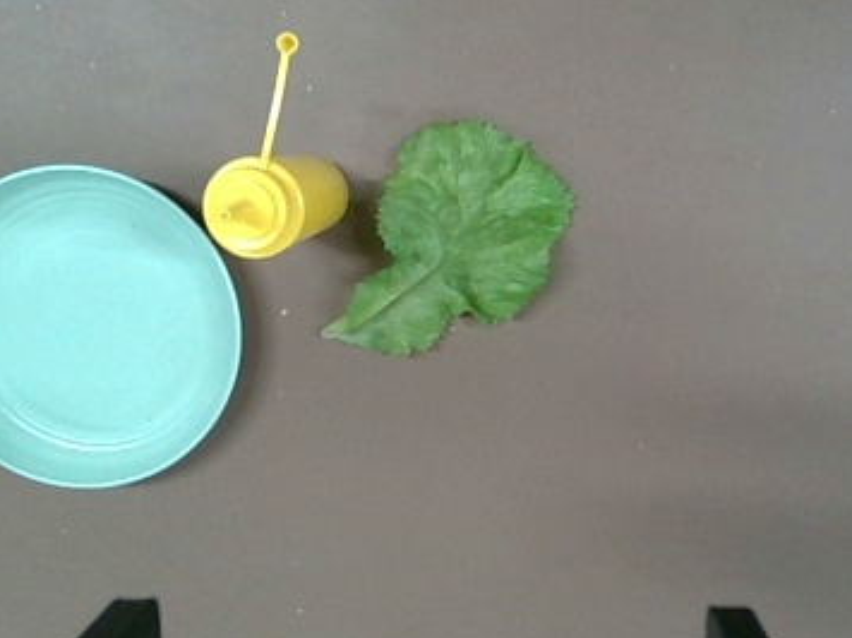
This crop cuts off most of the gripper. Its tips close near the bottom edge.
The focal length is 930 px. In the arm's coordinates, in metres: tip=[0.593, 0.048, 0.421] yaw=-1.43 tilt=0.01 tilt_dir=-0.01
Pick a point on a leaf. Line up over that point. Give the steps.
Leaf: pixel (474, 207)
Going straight down, the gripper lands at: (478, 317)
Gap right in the picture ≈ 0.000 m
Gap up in the picture ≈ 0.068 m
Picture right, in the arm's axes = (cos(yaw), sin(yaw)) = (cos(-1.43), sin(-1.43)) = (0.140, -0.990)
Picture up, in the arm's axes = (-sin(yaw), cos(yaw)) = (0.990, 0.140)
Move = gap right × picture right + gap up × picture up = 0.000 × (0.140, -0.990) + 0.068 × (0.990, 0.140) = (0.067, 0.010) m
Target = tip + move = (0.593, 0.048) + (0.067, 0.010) = (0.660, 0.058) m
Distance to move = √(0.067² + 0.010²) = 0.068 m
Lined up already (within 0.02 m)? 0.068 ≥ 0.02, so no
